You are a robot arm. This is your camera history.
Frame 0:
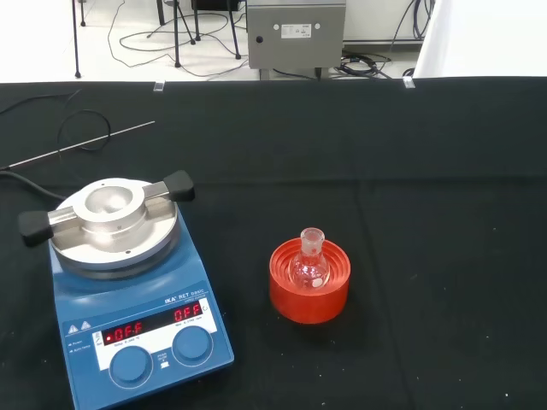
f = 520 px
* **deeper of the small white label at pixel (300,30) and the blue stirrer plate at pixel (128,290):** the small white label
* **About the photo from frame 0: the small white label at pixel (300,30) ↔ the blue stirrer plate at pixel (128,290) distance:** 1938 mm
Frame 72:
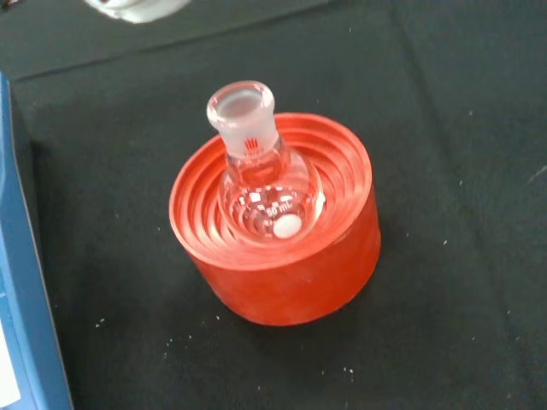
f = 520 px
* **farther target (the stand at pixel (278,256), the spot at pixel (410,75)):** the spot at pixel (410,75)
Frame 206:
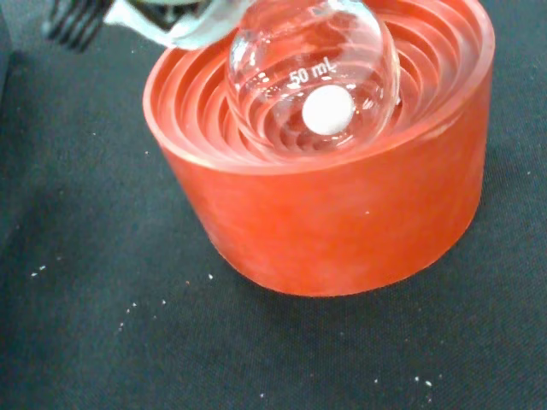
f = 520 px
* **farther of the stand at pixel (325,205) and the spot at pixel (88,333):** the spot at pixel (88,333)
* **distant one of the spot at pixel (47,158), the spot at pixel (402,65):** the spot at pixel (47,158)
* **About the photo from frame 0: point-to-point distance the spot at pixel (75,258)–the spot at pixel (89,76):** 2301 mm
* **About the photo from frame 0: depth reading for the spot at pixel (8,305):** 625 mm
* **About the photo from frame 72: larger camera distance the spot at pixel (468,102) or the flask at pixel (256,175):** the spot at pixel (468,102)
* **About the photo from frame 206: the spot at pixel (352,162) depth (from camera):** 111 mm
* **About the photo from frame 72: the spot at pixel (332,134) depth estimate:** 251 mm
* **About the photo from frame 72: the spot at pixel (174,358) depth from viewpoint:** 247 mm
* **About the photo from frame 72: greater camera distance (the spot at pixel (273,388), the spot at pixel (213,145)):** the spot at pixel (213,145)
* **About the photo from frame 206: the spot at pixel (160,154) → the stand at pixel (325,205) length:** 109 mm
